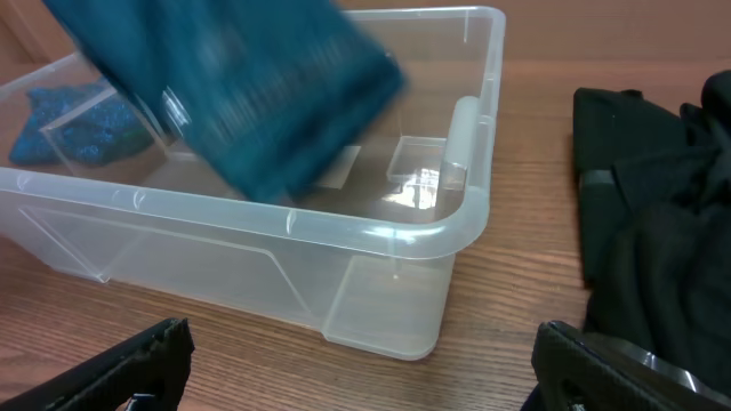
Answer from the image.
* **distance camera to the point at column 83, row 115:** 33.3 cm
* **straight-line distance the point at column 714, row 281 to the point at column 428, row 392:** 16.6 cm
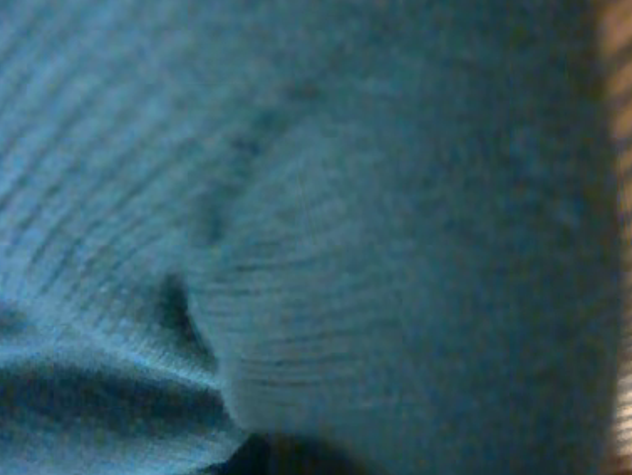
* **distance camera to the point at column 498, row 131:** 6.4 cm
* **straight-line distance the point at column 453, row 234 to the point at column 371, row 249:** 1.1 cm
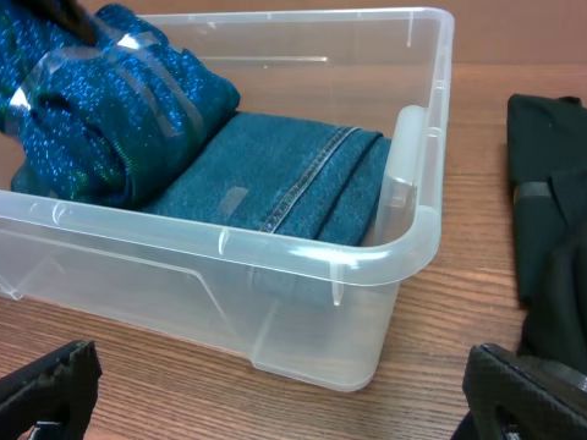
* **distance camera to the point at column 181, row 81:** 30.9 cm
* **straight-line distance the point at column 181, row 81 to the point at column 522, row 406:** 30.4 cm
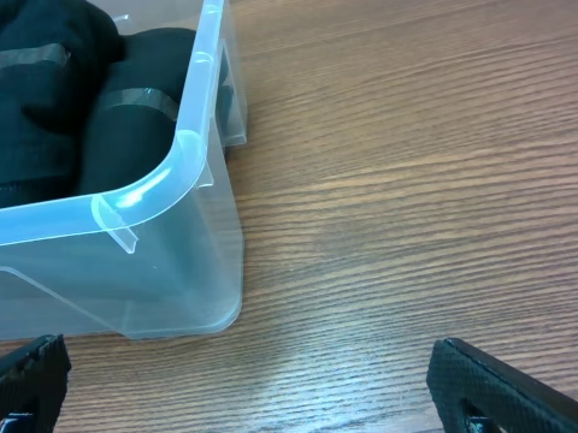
* **distance camera to the point at column 566, row 171:** 27.6 cm
* **straight-line distance the point at column 170, row 124 to the point at column 360, row 40:** 29.0 cm
